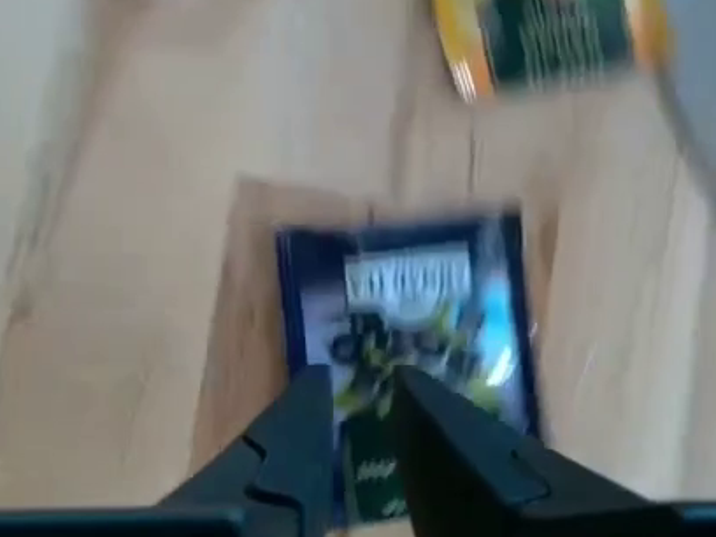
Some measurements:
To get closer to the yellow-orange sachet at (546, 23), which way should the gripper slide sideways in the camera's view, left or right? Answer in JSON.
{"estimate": "right"}
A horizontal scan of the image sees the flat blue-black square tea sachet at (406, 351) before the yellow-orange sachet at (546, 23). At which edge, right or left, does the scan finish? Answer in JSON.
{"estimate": "right"}
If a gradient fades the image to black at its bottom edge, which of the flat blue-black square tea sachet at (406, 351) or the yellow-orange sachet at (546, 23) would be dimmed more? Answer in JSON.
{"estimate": "the flat blue-black square tea sachet"}
